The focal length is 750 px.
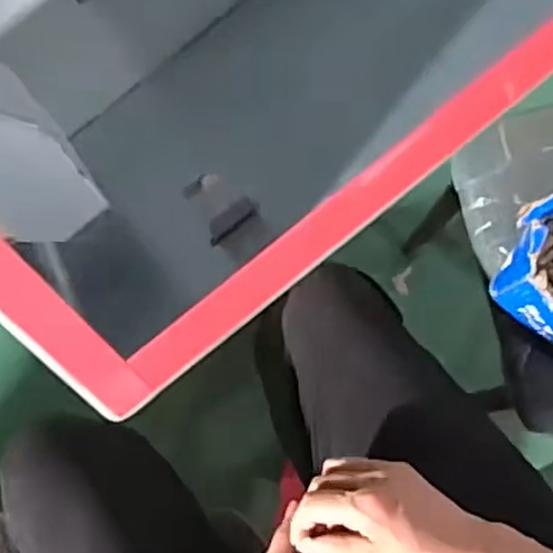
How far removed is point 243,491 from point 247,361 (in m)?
0.173

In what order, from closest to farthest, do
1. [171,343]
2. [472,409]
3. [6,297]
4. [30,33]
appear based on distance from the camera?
[6,297], [171,343], [30,33], [472,409]

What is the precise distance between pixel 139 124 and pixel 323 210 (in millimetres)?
299

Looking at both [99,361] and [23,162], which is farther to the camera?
[23,162]

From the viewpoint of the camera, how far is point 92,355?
0.791ft

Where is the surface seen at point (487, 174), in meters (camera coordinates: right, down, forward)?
(0.181, -0.086, 0.653)

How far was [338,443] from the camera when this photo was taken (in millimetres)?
554

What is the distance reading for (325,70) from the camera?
52.7 cm

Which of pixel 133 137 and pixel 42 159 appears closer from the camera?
pixel 42 159

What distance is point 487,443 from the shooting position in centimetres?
53.9

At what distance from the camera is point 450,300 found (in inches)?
43.69

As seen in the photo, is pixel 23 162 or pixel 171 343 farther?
pixel 23 162

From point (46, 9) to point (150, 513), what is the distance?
1.166 ft

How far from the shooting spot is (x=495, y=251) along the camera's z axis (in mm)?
648

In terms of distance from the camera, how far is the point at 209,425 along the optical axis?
0.962 meters

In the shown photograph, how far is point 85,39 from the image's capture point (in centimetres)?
50.1

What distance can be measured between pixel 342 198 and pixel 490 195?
43.5 cm

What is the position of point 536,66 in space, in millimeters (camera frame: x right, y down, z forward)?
(88, -70, 261)

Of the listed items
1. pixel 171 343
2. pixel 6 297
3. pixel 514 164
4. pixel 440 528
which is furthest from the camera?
pixel 514 164

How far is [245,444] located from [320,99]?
556mm

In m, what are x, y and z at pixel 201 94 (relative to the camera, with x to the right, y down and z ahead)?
(-0.049, -0.119, 0.525)

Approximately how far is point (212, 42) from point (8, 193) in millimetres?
269

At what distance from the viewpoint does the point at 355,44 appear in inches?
20.63
